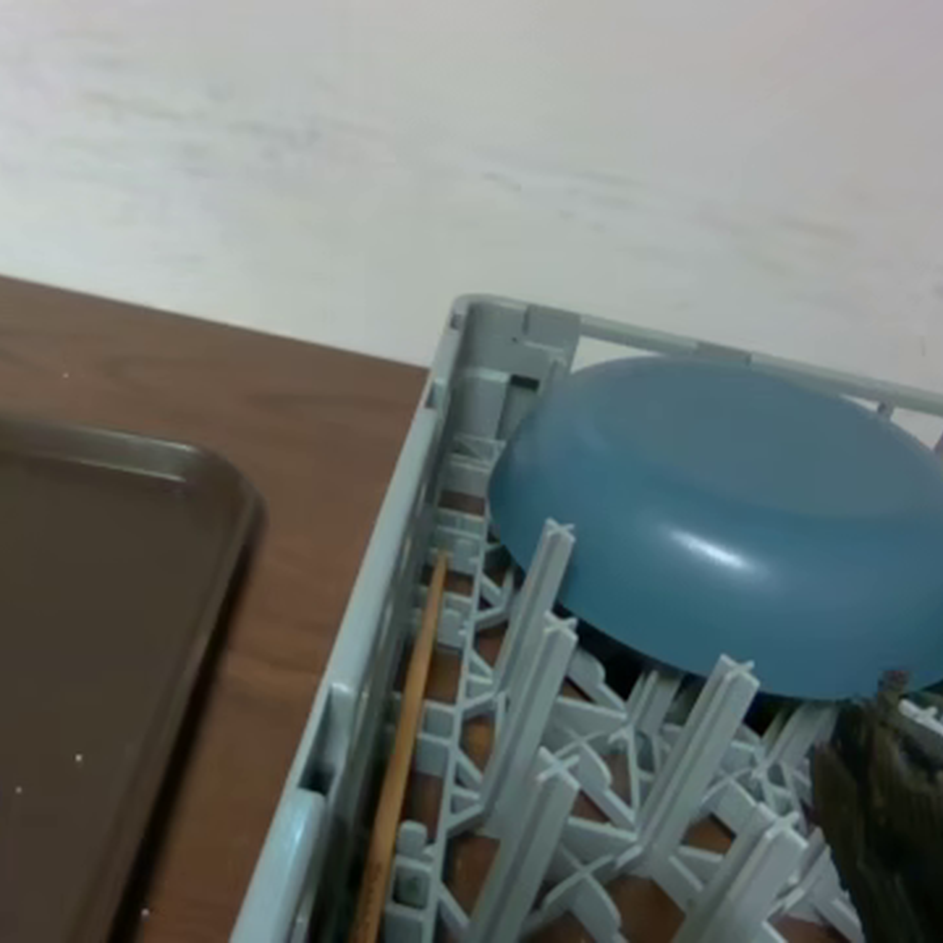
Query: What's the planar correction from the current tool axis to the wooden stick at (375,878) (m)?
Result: left by 0.004 and down by 0.139
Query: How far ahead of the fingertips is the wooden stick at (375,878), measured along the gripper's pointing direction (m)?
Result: 0.102
